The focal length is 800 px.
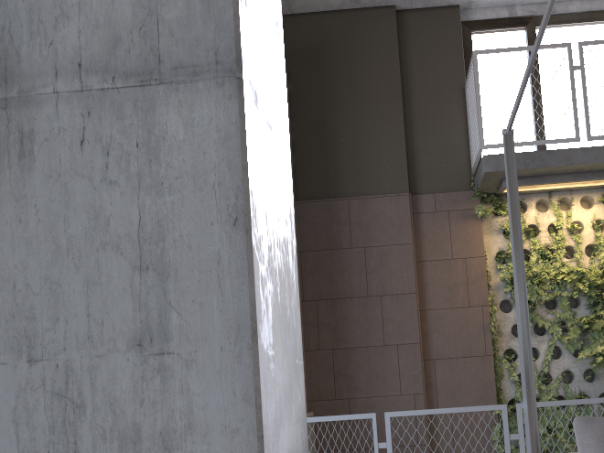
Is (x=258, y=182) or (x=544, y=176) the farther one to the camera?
(x=544, y=176)

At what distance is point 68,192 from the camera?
1.10 meters

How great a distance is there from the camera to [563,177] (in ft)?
24.7

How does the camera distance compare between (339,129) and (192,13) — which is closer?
(192,13)

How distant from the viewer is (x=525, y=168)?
731 centimetres

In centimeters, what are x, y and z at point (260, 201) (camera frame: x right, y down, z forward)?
(-6, -3, 116)

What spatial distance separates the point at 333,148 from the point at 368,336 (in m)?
1.95

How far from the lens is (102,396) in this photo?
41.1 inches

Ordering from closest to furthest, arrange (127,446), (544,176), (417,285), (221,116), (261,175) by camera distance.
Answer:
(127,446) < (221,116) < (261,175) < (544,176) < (417,285)

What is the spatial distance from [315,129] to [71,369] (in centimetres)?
746

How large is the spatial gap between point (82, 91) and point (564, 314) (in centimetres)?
750

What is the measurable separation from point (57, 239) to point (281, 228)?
398 millimetres

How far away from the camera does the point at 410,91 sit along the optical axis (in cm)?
850

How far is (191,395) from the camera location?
1.03 m

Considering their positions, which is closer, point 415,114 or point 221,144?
point 221,144

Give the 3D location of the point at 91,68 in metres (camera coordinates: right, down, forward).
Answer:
(-0.28, -0.21, 1.13)

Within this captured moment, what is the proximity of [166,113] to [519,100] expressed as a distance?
3.98 meters

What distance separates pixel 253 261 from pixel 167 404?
217mm

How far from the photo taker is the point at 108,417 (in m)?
1.04

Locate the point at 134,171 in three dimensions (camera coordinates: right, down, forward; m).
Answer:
(-0.22, -0.07, 1.10)

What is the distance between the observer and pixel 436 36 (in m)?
8.59

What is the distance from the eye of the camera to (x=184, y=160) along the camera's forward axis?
1.09 m

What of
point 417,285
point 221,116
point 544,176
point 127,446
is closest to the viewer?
point 127,446
